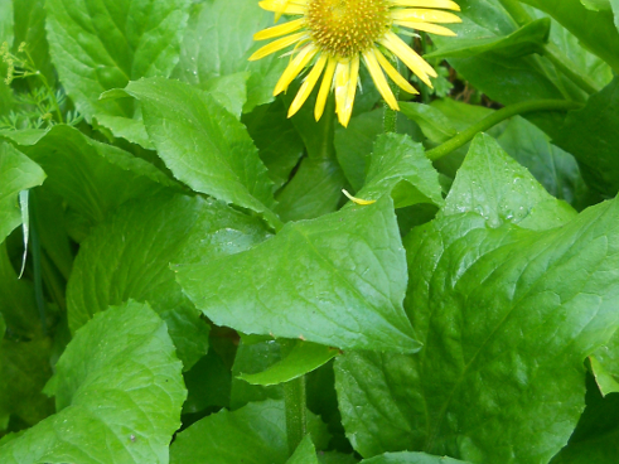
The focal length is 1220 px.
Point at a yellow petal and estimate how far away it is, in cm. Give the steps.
Position in the image: (425, 3)
Edge pixels: (391, 0), (460, 8)
Size in the image = √((460 - 391)² + (8 - 0)²) = 69 px
Physical size ≈ 1.8 cm
Distance = focal length · physical size / size in the image = 1220 · 1.8 / 69 = 31.8 cm
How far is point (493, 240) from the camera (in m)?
0.28
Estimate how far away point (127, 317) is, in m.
0.30
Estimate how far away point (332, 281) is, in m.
0.26
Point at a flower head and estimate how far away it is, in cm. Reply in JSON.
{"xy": [351, 20], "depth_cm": 31.5}
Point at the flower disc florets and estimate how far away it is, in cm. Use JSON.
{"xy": [347, 14], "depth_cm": 31.6}
